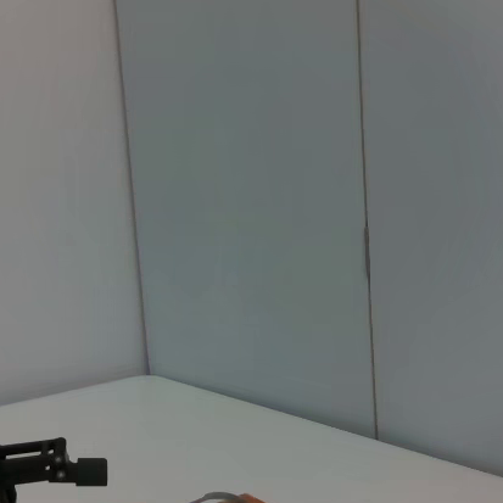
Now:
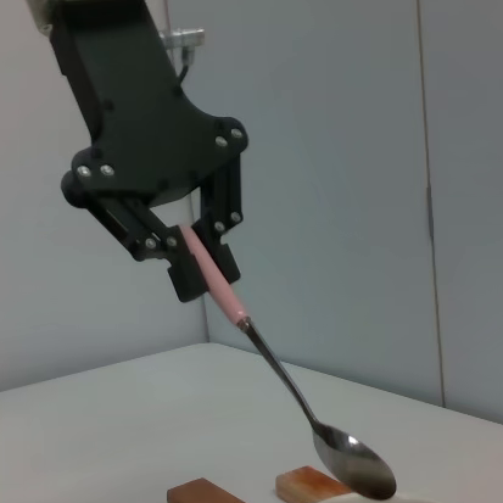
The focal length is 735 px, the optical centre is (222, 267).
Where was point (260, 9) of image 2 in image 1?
[211, 51]
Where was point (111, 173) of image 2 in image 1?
moved
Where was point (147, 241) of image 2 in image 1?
moved
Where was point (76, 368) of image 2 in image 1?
[12, 397]
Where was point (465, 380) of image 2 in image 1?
[398, 414]
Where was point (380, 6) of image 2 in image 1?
[326, 56]
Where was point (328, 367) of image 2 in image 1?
[267, 400]
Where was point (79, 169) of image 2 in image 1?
moved
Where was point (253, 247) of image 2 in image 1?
[197, 281]
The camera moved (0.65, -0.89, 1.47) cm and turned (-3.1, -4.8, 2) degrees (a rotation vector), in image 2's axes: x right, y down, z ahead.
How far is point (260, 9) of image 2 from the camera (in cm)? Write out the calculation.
In image 1: (211, 51)
Lens distortion: small
With the camera's turn undone = (211, 51) rotated by (3.1, 4.8, -2) degrees = (265, 6)
Disparity in x = 265 − 260 = 5 px, too small to triangulate
Depth by eye ≈ 79.5 cm
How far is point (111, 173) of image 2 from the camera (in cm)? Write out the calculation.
In image 1: it moved, so can't triangulate
Depth by eye ≈ 31.9 cm
